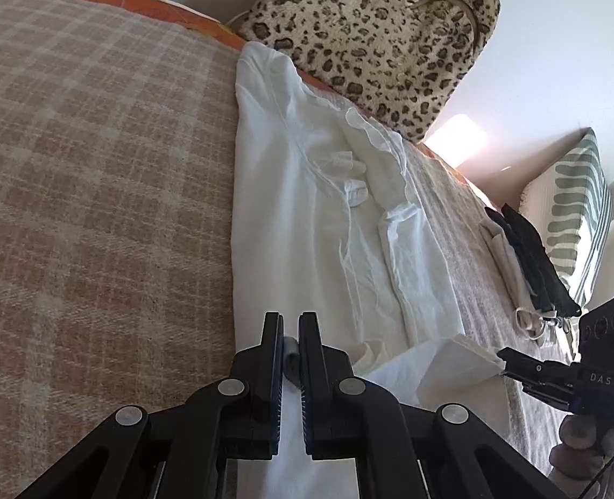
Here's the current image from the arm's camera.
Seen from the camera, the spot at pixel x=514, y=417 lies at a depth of two hundred eighty millimetres.
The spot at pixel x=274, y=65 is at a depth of three hundred one millimetres.
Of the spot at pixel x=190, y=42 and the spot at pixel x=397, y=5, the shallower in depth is the spot at pixel x=190, y=42.
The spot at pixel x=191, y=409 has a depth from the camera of sixty-seven millimetres.
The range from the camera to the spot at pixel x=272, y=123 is two hundred fifty-eight millimetres.
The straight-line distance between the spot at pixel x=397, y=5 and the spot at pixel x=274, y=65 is two hundred seventy-two millimetres.
